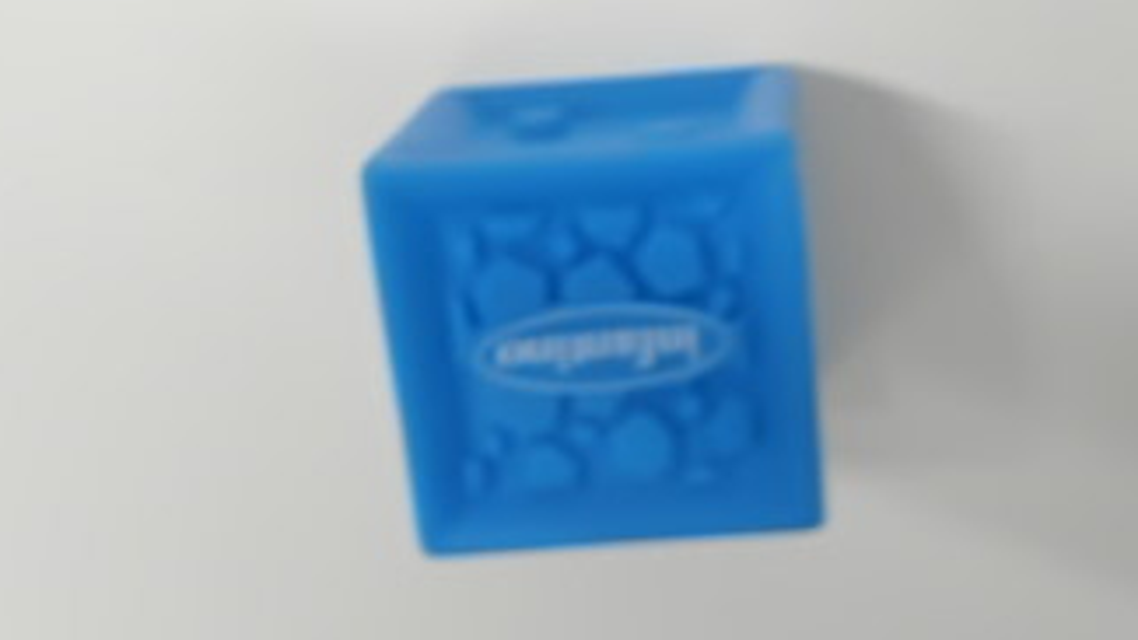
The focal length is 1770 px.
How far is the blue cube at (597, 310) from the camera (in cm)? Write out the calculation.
Actual size: about 5.3 cm
Edge pixels: (389, 325), (808, 295)
Size in pixels = sqrt((808 - 389)^2 + (325 - 295)^2) = 420 px
Depth = focal length * actual size / size in pixels = 1770 * 5.3 / 420 = 22.3 cm
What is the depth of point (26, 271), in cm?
27.5
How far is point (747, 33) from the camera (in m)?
0.265
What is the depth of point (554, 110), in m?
0.248
